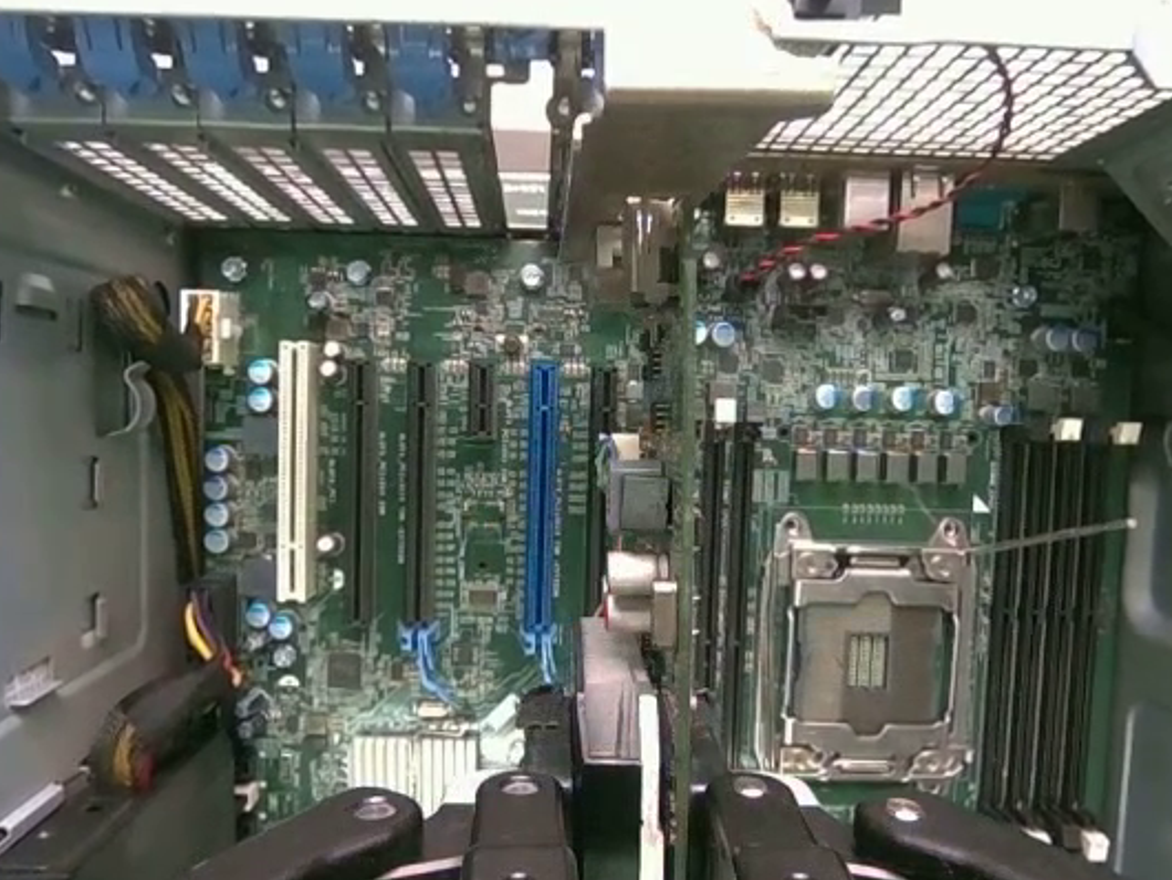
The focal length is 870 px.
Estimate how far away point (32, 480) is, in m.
0.211
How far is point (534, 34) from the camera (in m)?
0.174
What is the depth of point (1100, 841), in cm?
29.4
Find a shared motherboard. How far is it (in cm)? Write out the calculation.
Pixel: (447, 423)
Opposite edges: (206, 516), (1113, 508)
Size in pixels = sqrt((1113 - 206)^2 + (516 - 508)^2) = 907 px
Actual size: about 31.1 cm
Distance from the camera = focal length * actual size / size in pixels = 870 * 31.1 / 907 = 29.8 cm
